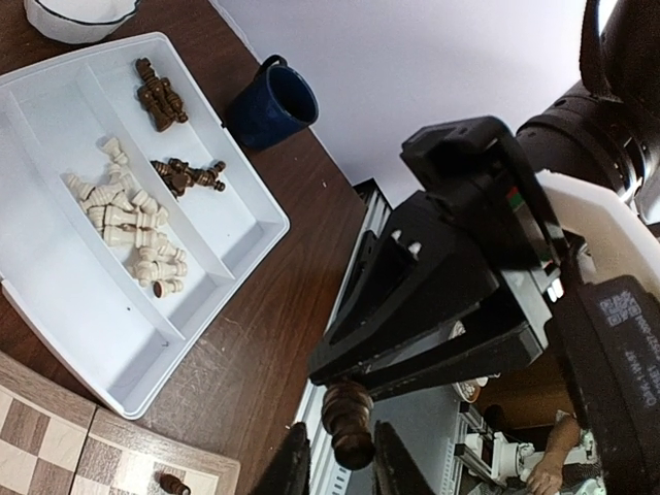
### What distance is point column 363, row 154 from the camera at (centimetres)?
62.0 cm

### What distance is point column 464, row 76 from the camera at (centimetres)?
47.6 cm

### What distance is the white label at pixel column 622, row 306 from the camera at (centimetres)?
5.1 cm

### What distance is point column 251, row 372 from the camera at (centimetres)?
34.2 cm

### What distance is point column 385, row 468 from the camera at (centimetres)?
7.0 cm

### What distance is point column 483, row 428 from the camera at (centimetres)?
82.9 cm

